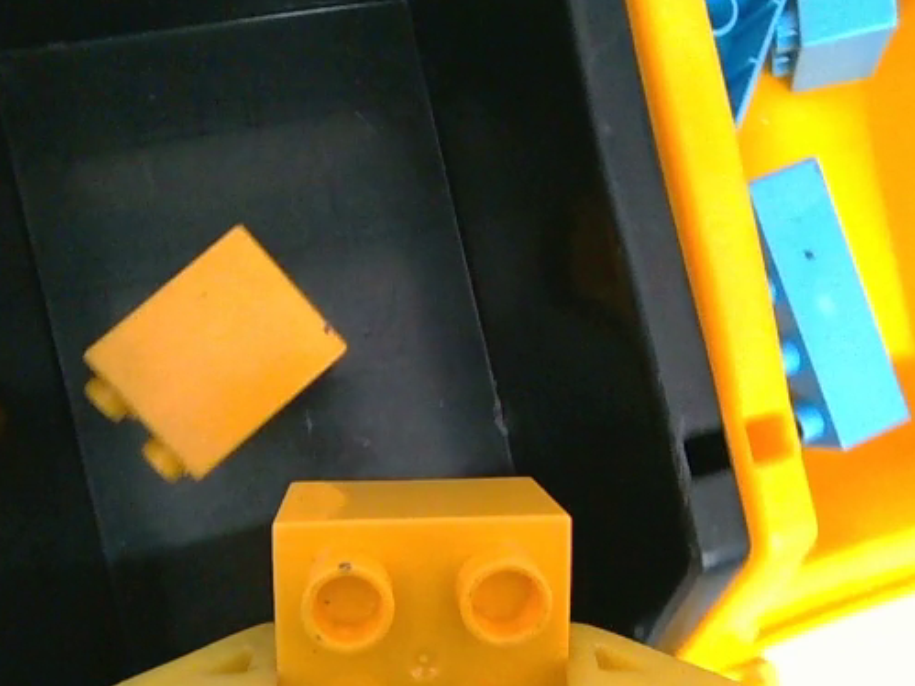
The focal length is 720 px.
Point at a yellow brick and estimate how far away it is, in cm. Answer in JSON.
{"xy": [422, 591], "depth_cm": 7.1}
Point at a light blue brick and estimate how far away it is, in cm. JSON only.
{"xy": [846, 391], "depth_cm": 16.0}
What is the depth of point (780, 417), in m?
0.11
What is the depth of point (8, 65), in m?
0.16
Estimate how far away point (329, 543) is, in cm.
7.1
